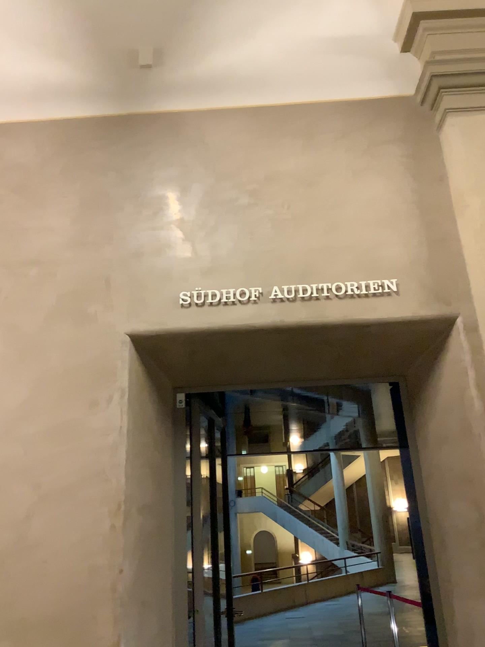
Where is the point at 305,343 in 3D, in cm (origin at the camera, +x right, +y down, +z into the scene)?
(37, 16, 309)

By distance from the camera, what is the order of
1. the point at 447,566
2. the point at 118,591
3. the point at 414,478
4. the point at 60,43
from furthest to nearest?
the point at 60,43 > the point at 414,478 > the point at 447,566 > the point at 118,591

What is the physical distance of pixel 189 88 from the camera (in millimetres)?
3523

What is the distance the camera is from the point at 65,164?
335 centimetres

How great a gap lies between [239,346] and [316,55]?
6.67 ft

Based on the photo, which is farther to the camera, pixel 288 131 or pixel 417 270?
pixel 288 131

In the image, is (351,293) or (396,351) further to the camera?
(396,351)

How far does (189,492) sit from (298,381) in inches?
40.3

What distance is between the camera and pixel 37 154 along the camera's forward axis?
339cm

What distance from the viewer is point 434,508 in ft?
9.98

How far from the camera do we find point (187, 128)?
3426 mm

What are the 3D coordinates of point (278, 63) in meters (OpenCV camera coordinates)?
(0.24, -1.68, 3.57)

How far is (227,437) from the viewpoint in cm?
482

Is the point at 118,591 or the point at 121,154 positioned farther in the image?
the point at 121,154

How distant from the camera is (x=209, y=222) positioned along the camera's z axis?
10.4 feet

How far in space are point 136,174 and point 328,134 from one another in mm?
1223

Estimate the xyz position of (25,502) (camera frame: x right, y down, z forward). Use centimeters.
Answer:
(-107, 92, 266)

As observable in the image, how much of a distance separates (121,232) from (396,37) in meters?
2.20

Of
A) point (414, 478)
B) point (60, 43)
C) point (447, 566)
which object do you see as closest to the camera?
point (447, 566)

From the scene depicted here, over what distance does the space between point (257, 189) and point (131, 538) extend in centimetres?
206

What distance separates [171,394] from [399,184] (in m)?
1.88

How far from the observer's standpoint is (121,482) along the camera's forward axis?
8.95 feet

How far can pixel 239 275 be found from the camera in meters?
3.05
